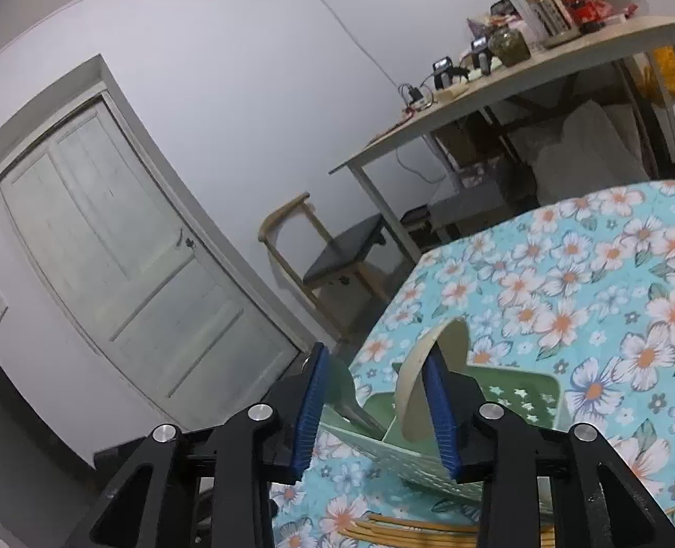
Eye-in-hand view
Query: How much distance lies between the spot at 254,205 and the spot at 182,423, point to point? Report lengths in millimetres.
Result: Somewhere around 1183 mm.
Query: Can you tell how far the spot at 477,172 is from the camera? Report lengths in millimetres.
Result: It's 1118 mm away.
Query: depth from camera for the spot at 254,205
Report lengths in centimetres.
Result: 148.7 cm or so.
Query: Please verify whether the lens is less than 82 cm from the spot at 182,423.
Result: No.
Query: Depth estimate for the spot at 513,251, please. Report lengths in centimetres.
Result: The camera is 44.1 cm from the spot at 513,251.
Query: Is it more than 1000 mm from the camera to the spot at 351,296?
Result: Yes.
